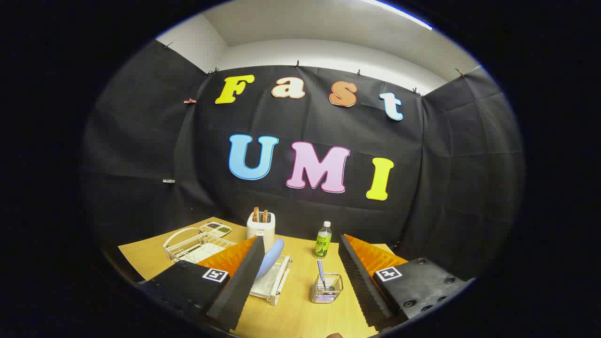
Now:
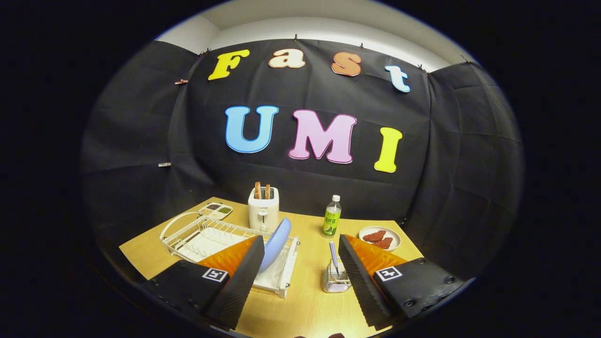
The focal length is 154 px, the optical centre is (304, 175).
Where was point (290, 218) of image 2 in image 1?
[284, 240]
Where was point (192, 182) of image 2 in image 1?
[194, 201]
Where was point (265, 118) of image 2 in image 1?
[266, 148]
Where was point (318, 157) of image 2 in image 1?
[313, 186]
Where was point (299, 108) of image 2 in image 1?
[298, 139]
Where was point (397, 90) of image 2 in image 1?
[390, 119]
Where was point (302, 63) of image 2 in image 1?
[302, 93]
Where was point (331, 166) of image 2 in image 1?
[325, 195]
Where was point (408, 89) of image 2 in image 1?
[401, 117]
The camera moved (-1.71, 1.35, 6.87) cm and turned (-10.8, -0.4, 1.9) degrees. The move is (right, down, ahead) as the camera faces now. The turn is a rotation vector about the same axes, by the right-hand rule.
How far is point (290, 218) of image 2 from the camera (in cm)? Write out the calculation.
In image 1: (284, 240)
Lens distortion: too large to triangulate
Estimated depth ≈ 71.6 cm
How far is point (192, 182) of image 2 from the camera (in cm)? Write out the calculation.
In image 1: (194, 201)
Lens distortion: too large to triangulate
Estimated depth ≈ 82.0 cm
